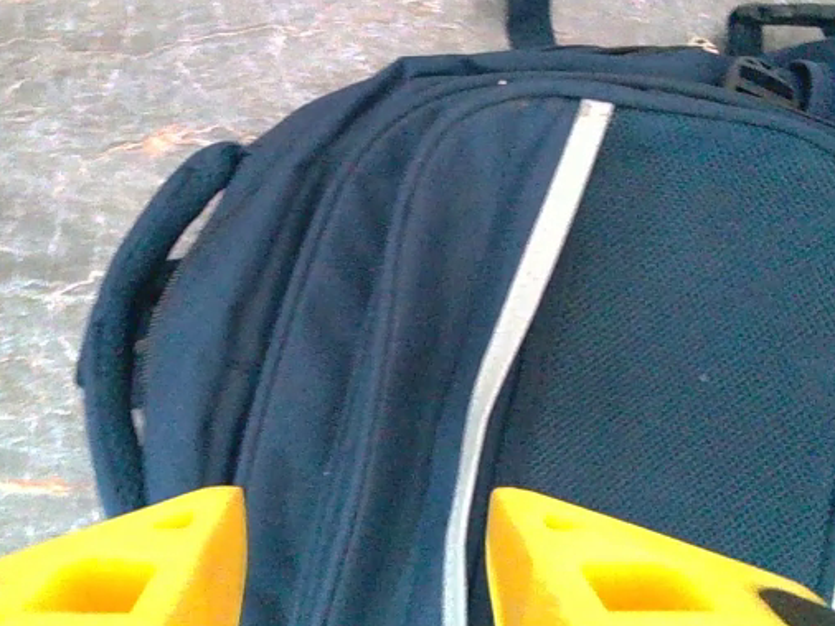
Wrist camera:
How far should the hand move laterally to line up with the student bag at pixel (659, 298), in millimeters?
right 90 mm

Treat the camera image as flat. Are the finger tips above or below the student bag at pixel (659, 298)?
below

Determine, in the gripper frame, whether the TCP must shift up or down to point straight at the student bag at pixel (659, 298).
down

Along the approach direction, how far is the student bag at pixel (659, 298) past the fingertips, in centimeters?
10.8 cm

